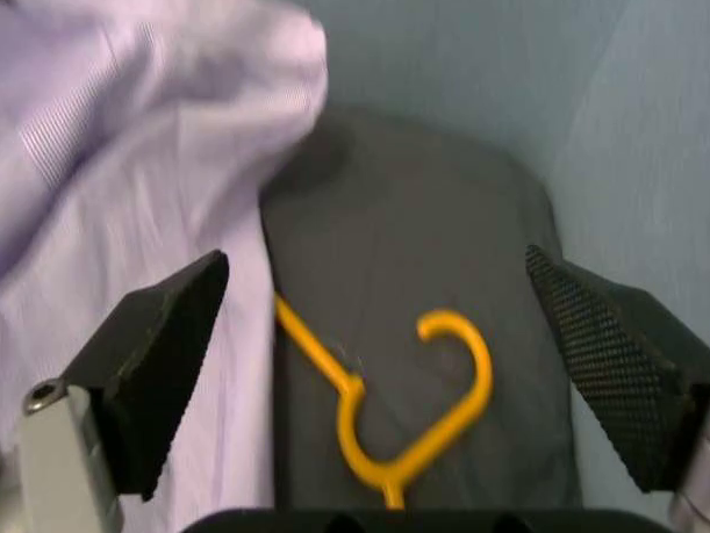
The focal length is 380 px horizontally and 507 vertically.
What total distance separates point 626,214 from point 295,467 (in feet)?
0.855

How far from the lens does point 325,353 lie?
0.269 m

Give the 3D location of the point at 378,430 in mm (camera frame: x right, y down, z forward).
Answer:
(16, 84, 259)

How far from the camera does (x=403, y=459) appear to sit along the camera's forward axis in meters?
0.242

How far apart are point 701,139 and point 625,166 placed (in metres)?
0.059

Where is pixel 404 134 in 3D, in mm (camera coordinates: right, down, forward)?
(55, -110, 420)

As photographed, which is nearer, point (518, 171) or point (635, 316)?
point (635, 316)

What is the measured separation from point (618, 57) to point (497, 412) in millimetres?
232

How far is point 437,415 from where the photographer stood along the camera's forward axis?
266 millimetres

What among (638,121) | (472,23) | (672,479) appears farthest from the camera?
(472,23)

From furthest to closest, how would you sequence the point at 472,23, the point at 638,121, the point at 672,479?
1. the point at 472,23
2. the point at 638,121
3. the point at 672,479

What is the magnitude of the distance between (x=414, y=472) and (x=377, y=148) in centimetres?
25.6

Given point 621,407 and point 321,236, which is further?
point 321,236

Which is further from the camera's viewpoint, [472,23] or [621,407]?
[472,23]

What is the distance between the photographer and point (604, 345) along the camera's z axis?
0.083 meters

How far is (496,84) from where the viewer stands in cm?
40.1

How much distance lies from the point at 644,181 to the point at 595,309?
219mm

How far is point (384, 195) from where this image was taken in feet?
1.223

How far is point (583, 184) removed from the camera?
32.4 centimetres

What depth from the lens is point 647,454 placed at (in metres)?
0.074

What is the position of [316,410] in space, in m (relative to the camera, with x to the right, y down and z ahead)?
(-0.027, 0.076, 0.264)

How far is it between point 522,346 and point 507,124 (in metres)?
0.207

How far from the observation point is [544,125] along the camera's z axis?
1.285 ft
